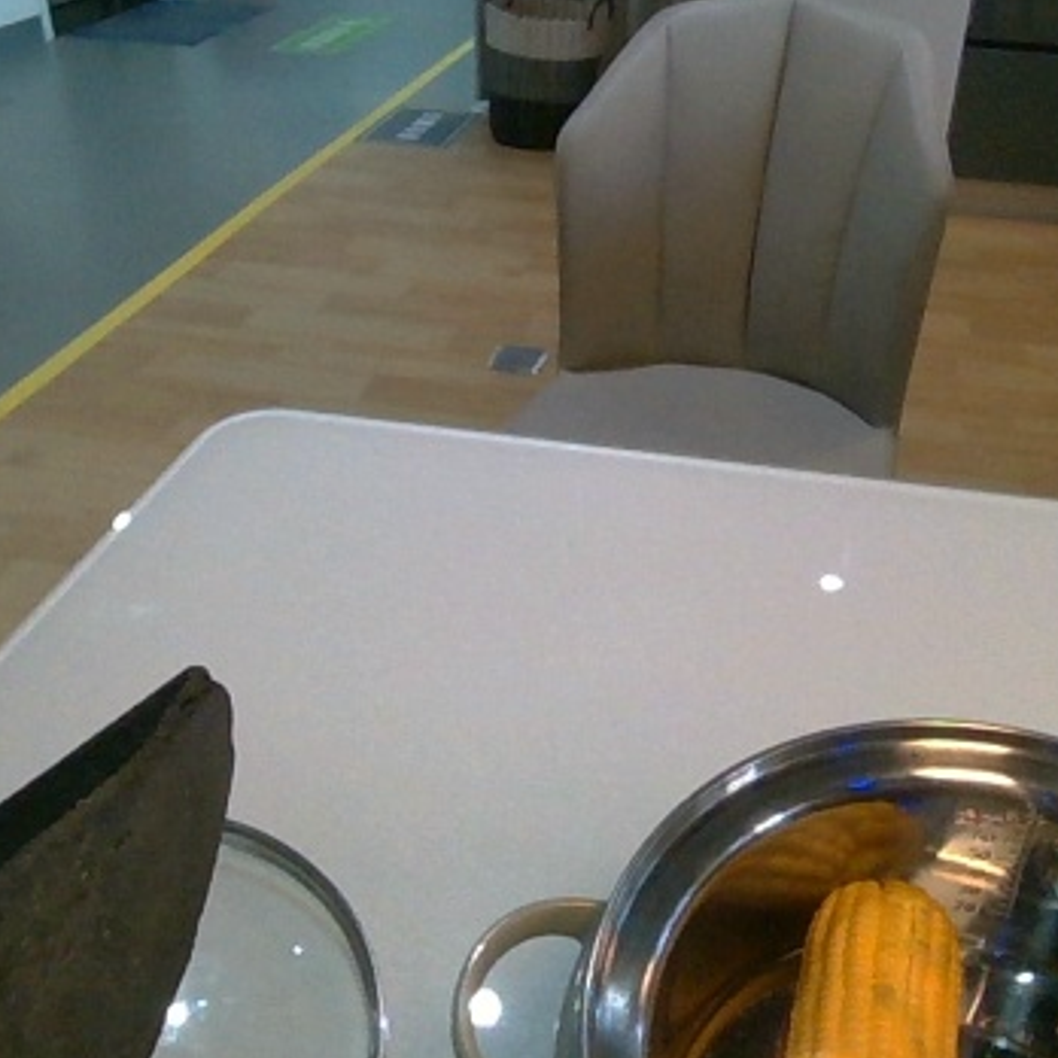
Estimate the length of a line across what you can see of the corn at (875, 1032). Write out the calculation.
Real span ≈ 4.9 cm
Opposite edges: (791, 1027), (955, 1037)
Span in the image = sqrt((955 - 791)^2 + (1037 - 1027)^2) = 164 px
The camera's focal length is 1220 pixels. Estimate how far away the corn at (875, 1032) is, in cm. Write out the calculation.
Distance from the camera = focal length * real span / span in the image = 1220 * 4.9 / 164 = 36.5 cm
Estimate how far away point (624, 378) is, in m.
1.609
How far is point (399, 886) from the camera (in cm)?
52.2
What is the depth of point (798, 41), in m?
1.451
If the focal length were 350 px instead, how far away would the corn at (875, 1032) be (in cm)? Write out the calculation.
Distance from the camera = focal length * real span / span in the image = 350 * 4.9 / 164 = 10.5 cm
